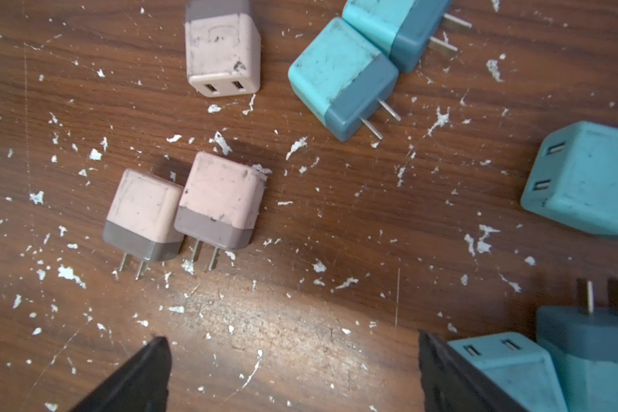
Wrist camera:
Estimate the straight-line distance from the gripper tips to the teal plug at (341, 74). (in mm)
124mm
